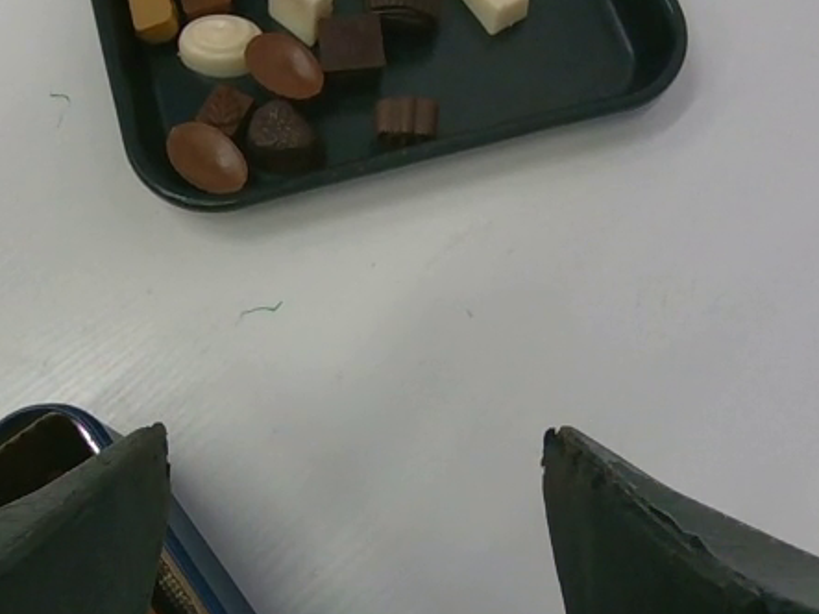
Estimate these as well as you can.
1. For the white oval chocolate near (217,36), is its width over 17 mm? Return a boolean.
True
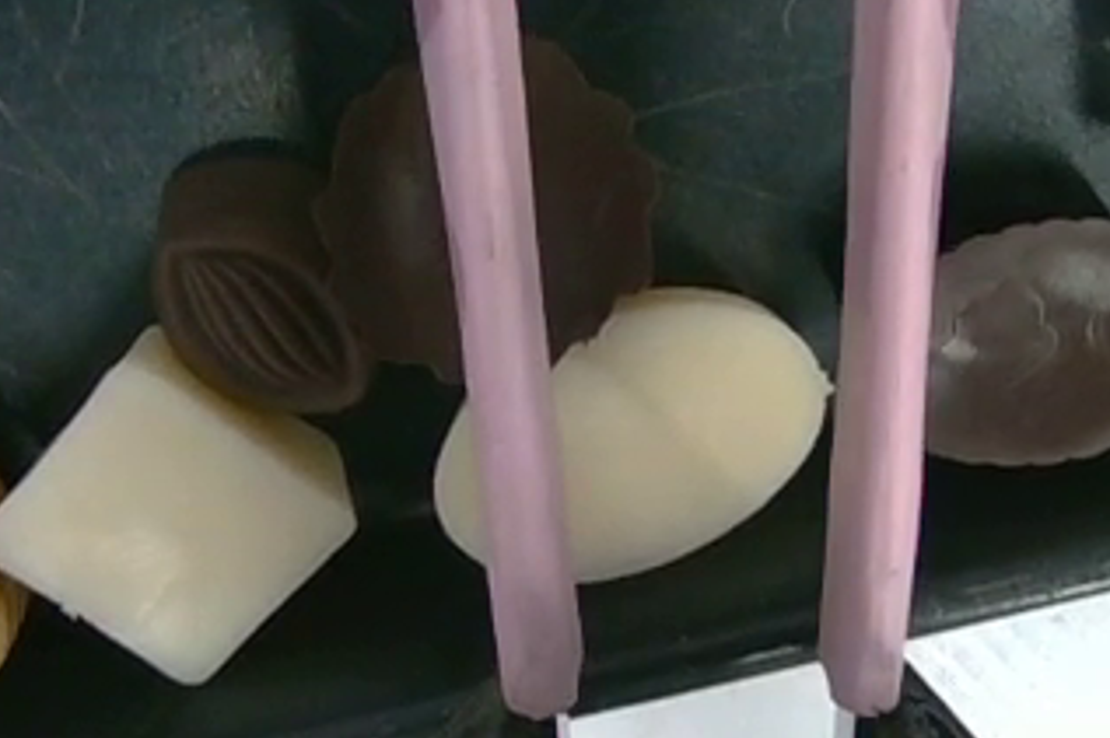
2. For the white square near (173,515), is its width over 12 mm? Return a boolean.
True
